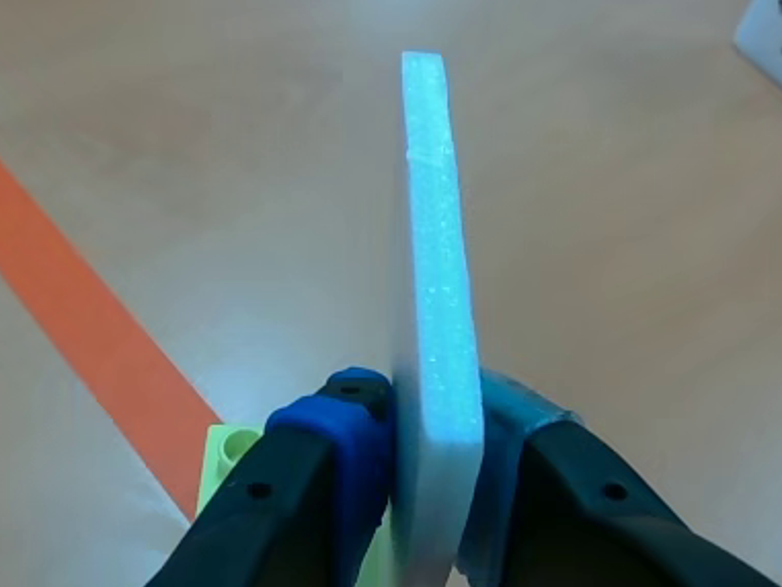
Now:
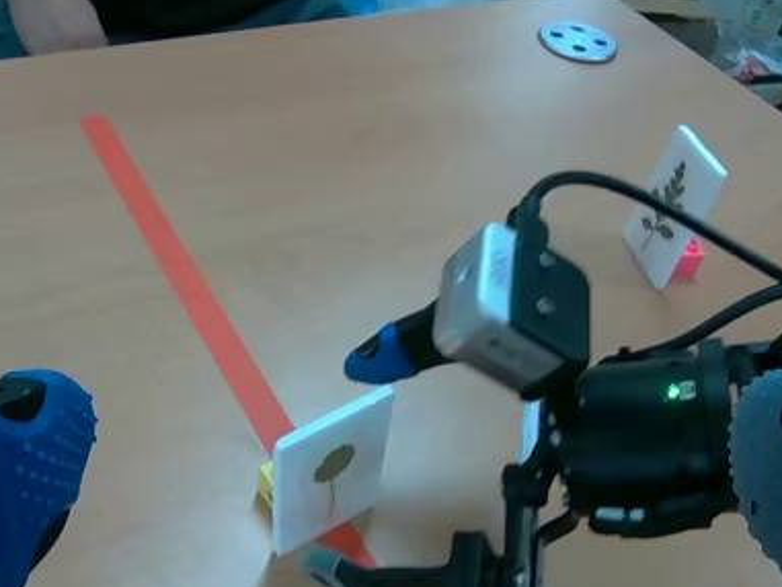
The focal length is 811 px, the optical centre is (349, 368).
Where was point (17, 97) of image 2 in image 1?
out of view
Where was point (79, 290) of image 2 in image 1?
out of view
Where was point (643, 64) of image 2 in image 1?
out of view
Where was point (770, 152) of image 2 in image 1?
out of view
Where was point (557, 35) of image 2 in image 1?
out of view
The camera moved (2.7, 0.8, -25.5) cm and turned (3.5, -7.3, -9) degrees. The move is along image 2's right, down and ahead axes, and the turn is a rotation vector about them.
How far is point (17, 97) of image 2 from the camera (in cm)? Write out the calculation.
In image 1: out of view, so can't triangulate
Depth ≈ 55.8 cm
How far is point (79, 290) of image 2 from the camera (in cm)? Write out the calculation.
In image 1: out of view, so can't triangulate
Depth ≈ 45.2 cm
